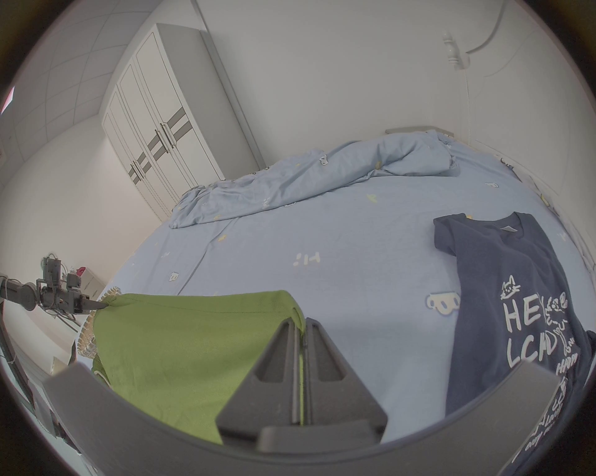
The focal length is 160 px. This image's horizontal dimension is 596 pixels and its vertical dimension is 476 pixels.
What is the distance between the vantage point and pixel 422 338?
0.136 m

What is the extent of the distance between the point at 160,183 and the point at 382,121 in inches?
84.66

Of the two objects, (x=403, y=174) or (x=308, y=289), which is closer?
(x=308, y=289)

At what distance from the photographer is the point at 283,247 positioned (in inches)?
13.39

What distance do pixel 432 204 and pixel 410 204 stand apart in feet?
0.169

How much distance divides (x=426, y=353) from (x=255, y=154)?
1721mm

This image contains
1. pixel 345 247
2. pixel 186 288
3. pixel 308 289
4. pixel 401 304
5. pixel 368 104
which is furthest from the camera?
pixel 368 104

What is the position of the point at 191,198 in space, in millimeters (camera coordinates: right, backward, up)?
(-673, -898, 253)

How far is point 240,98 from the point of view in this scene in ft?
3.611

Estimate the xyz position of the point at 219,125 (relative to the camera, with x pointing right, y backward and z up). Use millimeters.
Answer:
(-623, -1041, 902)

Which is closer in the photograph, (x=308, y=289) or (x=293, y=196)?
(x=308, y=289)

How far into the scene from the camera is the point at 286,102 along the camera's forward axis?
1.074 m

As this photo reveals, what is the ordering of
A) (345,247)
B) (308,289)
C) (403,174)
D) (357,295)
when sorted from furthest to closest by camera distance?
1. (403,174)
2. (345,247)
3. (308,289)
4. (357,295)

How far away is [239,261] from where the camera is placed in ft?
1.152

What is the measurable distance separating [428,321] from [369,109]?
4.615 ft

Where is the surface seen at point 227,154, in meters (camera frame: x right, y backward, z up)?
(-0.563, -1.138, 0.667)

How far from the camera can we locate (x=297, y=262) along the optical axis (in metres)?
0.295

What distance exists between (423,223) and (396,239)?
7.2 centimetres

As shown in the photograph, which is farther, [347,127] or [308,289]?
[347,127]

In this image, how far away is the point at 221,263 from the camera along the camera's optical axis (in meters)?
0.368

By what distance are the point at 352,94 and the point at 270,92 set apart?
658 mm

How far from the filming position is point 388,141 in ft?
1.407

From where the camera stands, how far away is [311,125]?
1.168 metres
